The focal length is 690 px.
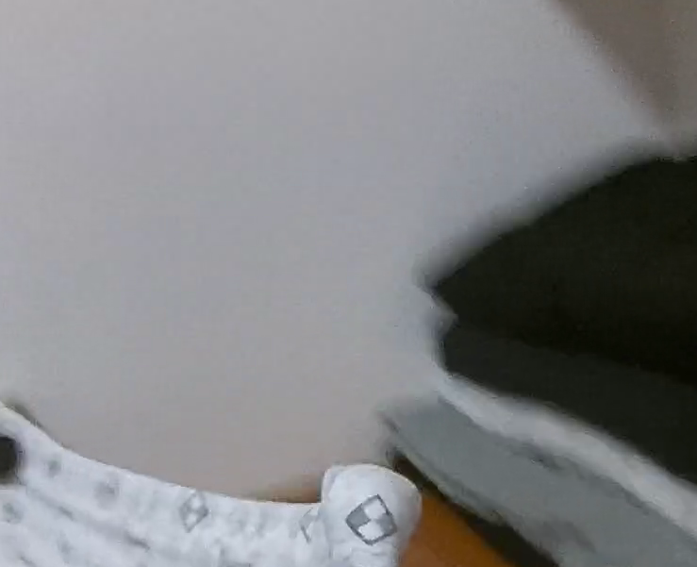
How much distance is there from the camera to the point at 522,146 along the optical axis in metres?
0.530

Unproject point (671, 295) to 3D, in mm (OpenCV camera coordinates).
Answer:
(139, 1, 281)

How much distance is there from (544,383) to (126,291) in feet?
0.861

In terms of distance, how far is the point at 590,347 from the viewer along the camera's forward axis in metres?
0.337

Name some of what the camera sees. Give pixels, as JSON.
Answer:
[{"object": "cloth", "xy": [49, 539]}]

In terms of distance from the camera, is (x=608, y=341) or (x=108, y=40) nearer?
(x=608, y=341)

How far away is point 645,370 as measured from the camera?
0.297 m

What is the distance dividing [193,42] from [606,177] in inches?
11.58

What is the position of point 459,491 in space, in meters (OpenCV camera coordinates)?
(0.066, 0.120, 0.392)

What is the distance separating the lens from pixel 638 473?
28.3 centimetres

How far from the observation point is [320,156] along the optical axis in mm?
477

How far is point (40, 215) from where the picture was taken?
0.414 m

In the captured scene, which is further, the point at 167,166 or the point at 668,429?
the point at 167,166

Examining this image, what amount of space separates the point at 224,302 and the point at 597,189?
262mm

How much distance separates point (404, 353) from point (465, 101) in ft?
0.642

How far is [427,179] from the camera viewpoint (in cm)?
50.4

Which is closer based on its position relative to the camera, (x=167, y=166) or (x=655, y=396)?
(x=655, y=396)

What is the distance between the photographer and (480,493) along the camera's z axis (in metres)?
0.369
